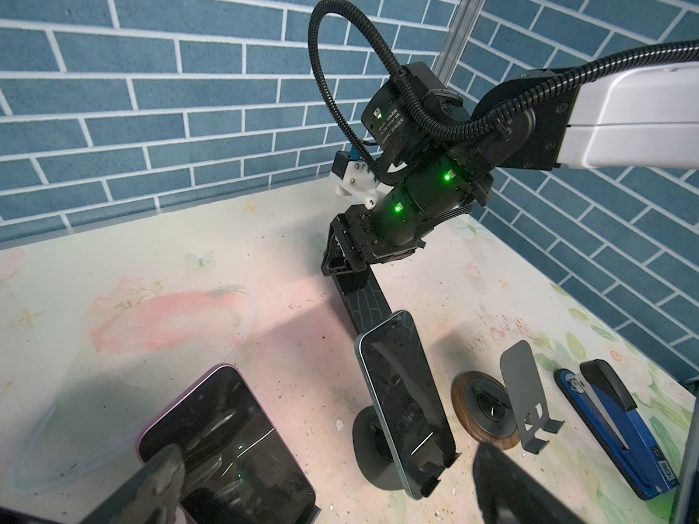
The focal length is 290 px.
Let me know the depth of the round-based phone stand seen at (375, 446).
around 32.0 cm
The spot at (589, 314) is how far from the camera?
around 60.2 cm
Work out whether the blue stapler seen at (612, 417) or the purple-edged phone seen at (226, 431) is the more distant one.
the blue stapler
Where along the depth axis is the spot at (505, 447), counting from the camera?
around 36.7 cm
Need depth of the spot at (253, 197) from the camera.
around 54.7 cm
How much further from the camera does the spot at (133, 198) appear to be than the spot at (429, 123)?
around 19.9 cm
